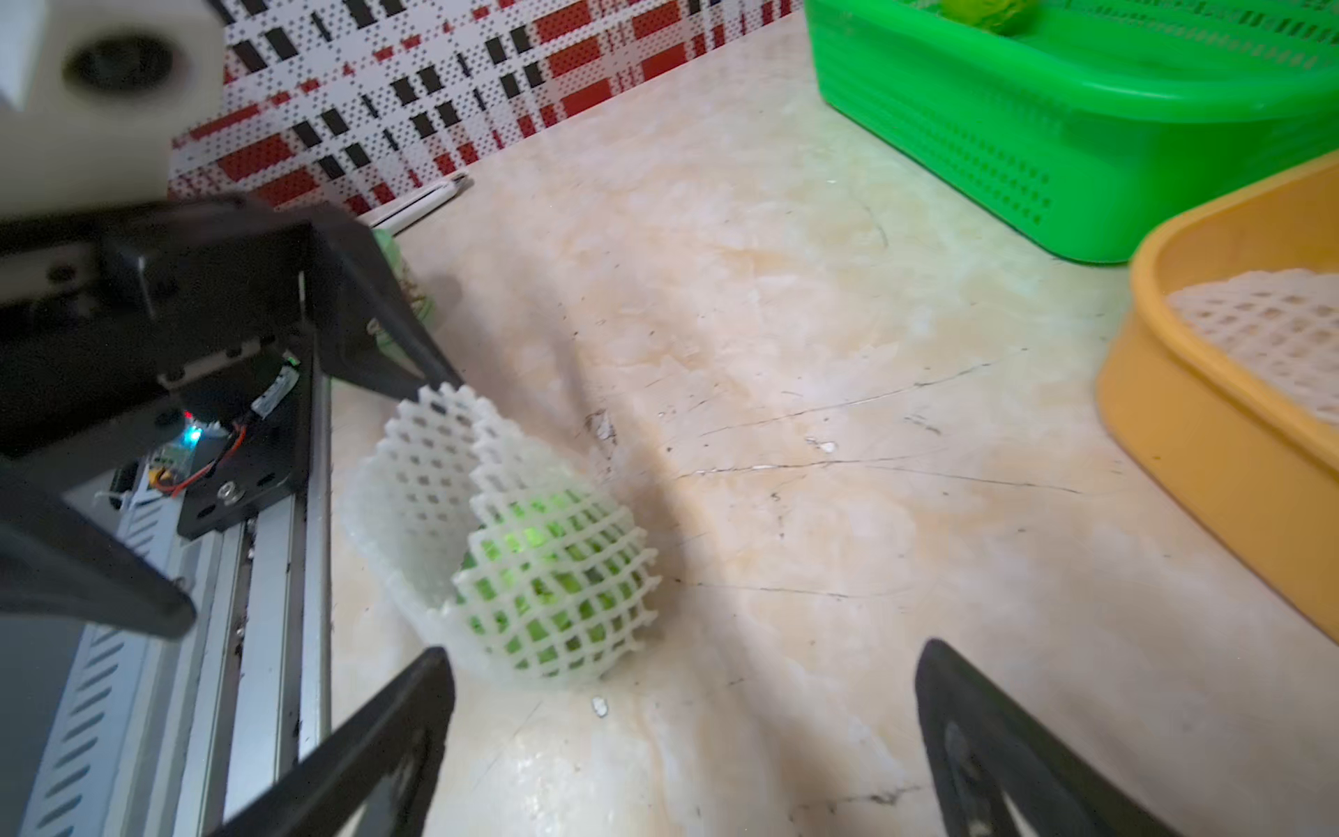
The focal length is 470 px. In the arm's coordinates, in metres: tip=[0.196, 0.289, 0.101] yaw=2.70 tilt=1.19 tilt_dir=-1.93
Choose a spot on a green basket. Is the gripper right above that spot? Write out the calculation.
Green basket: at (1090, 123)
Going straight down, the gripper lands at: (726, 751)
Gap right in the image ≈ 0.180 m
Gap up in the image ≈ 0.199 m
Image right, in the arm's axes = (cos(yaw), sin(yaw)) = (cos(2.70), sin(2.70)) = (-0.904, 0.427)
Image up, in the arm's axes = (-sin(yaw), cos(yaw)) = (-0.427, -0.904)
Move = gap right · image right + gap up · image up = 0.180 · (-0.904, 0.427) + 0.199 · (-0.427, -0.904) = (-0.248, -0.103) m
Goal = tip + move = (0.196, 0.289) + (-0.248, -0.103) = (-0.052, 0.186) m
Length of the move = √((-0.248)² + (-0.103)²) = 0.269 m
Lined up (within 0.02 m)? 0.269 ≥ 0.02, so no
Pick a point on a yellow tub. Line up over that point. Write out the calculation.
Yellow tub: at (1206, 457)
Going straight down, the gripper lands at: (726, 751)
Gap right in the image ≈ 0.171 m
Gap up in the image ≈ 0.071 m
Image right, in the arm's axes = (cos(yaw), sin(yaw)) = (cos(2.70), sin(2.70)) = (-0.904, 0.427)
Image up, in the arm's axes = (-sin(yaw), cos(yaw)) = (-0.427, -0.904)
Move = gap right · image right + gap up · image up = 0.171 · (-0.904, 0.427) + 0.071 · (-0.427, -0.904) = (-0.185, 0.009) m
Goal = tip + move = (0.196, 0.289) + (-0.185, 0.009) = (0.011, 0.298) m
Length of the move = √((-0.185)² + 0.009²) = 0.185 m
Lined up before moving (within 0.02 m)? 0.185 ≥ 0.02, so no
